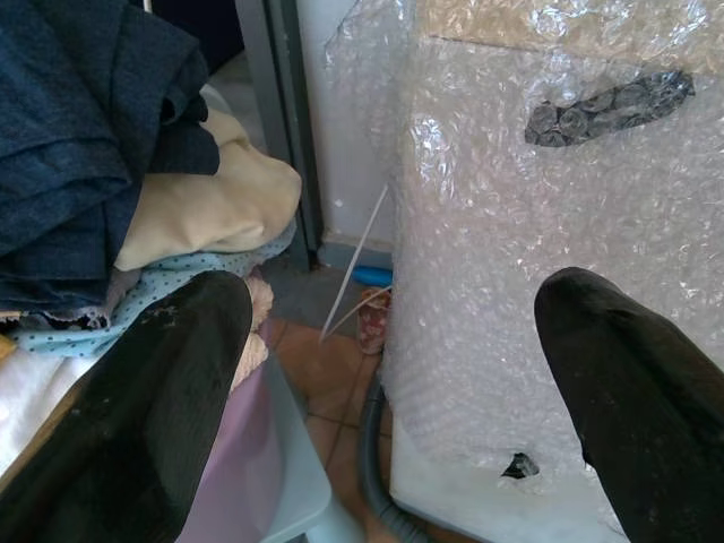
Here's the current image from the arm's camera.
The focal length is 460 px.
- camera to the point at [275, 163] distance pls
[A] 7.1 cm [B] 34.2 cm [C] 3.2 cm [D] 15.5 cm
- B
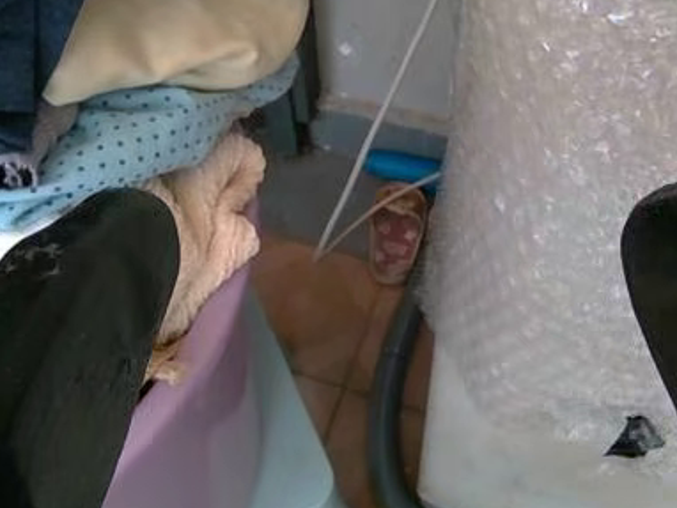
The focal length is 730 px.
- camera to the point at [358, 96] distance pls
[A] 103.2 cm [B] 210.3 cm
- A
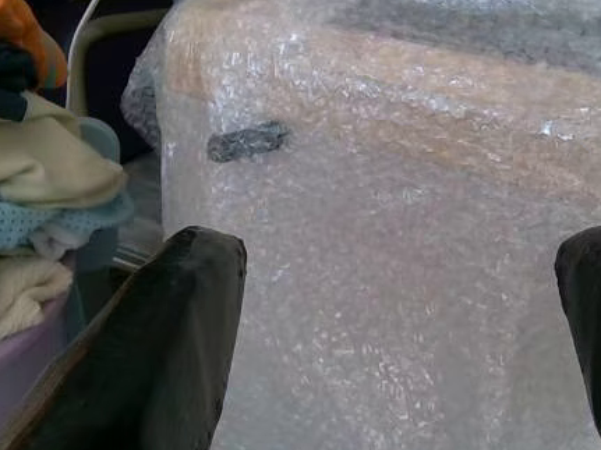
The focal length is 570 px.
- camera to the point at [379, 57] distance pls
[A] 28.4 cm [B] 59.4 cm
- A
